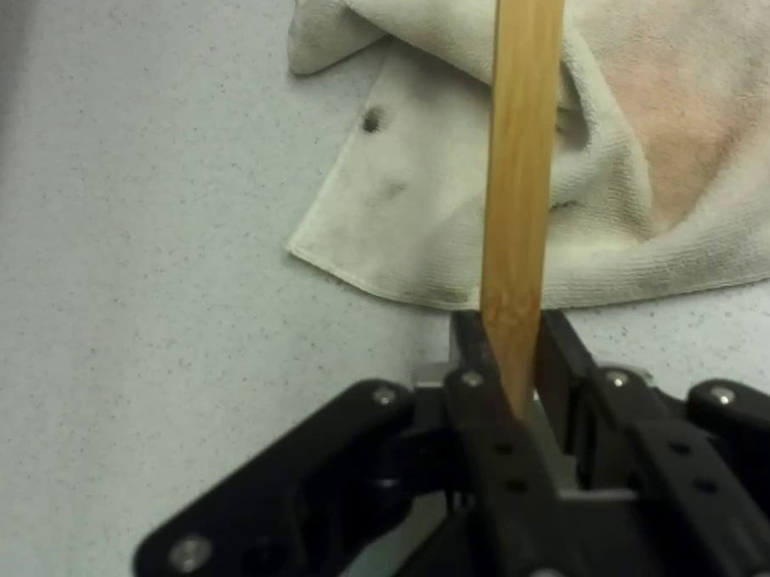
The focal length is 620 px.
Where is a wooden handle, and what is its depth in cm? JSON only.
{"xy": [525, 197], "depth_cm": 15.9}
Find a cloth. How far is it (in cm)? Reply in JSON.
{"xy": [740, 167], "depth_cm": 24.5}
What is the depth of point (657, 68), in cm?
28.1
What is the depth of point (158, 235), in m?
0.359
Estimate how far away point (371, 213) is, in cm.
31.4
